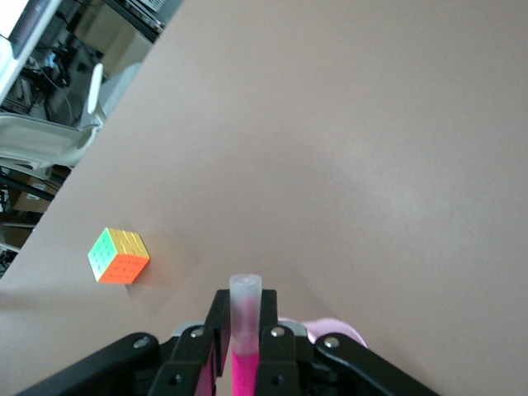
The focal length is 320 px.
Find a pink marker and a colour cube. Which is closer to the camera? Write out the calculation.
Pink marker: pixel (244, 334), depth ≈ 14.6 cm
Colour cube: pixel (119, 256), depth ≈ 47.3 cm
Comparison: 14.6 < 47.3
Answer: pink marker
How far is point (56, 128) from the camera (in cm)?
110.5
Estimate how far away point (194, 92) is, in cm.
55.9
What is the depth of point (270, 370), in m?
0.090
